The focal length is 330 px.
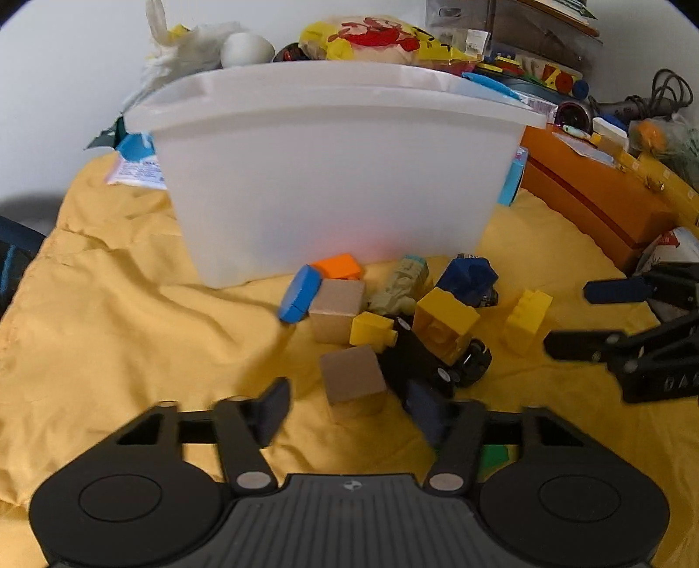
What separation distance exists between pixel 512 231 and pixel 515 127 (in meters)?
0.145

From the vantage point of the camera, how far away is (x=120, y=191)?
0.294 metres

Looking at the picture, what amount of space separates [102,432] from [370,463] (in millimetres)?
156

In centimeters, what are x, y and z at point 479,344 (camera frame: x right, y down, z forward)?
(8.2, 2.1, 18.9)

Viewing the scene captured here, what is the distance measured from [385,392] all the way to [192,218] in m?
0.152

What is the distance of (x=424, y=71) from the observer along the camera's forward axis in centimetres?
26.9

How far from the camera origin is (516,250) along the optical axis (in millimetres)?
281

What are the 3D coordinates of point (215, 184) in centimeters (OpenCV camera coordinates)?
(-7.6, -7.2, 16.6)

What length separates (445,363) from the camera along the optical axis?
17.5 cm

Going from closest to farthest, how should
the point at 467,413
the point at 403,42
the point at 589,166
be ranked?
1. the point at 467,413
2. the point at 589,166
3. the point at 403,42

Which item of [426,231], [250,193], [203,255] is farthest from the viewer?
[426,231]

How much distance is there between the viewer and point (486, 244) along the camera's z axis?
0.931 feet

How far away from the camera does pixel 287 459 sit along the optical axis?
0.152 meters

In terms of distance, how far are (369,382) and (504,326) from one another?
121 mm

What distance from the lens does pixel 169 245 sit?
251mm

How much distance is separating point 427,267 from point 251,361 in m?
0.139

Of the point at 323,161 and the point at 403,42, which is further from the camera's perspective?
the point at 403,42

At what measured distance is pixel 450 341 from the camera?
168 mm

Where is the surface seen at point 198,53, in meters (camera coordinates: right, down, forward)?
(-0.254, -0.436, 0.379)

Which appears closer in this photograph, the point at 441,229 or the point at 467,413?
the point at 467,413

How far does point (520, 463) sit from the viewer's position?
0.061m

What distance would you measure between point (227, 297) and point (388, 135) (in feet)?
0.486
